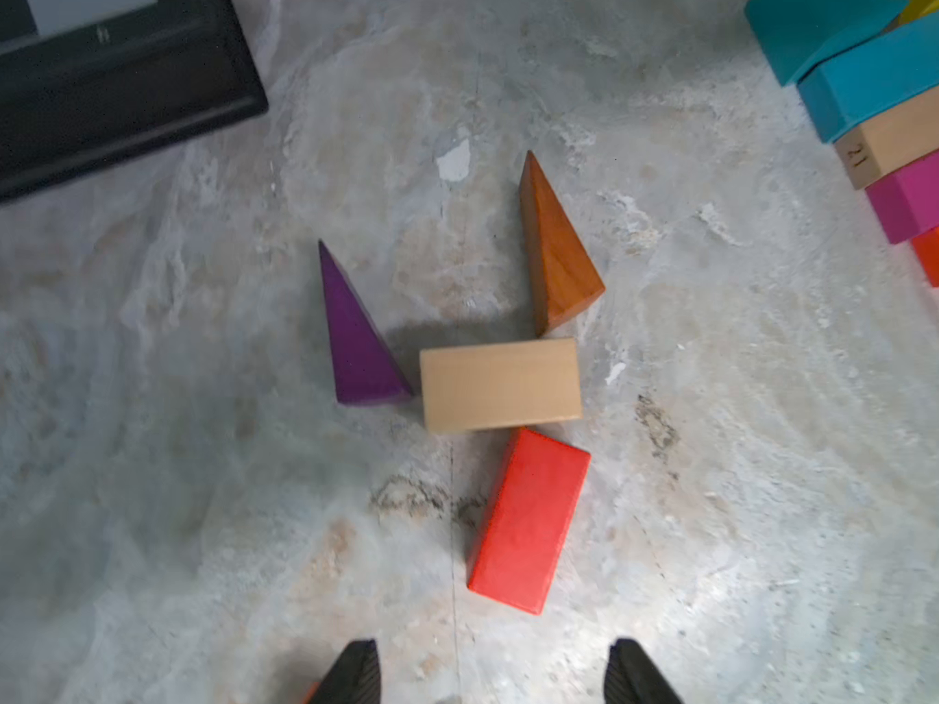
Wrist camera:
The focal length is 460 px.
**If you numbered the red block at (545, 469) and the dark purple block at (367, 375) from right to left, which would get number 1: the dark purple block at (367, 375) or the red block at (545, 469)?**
the red block

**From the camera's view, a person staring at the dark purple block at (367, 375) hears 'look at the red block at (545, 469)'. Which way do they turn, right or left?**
right

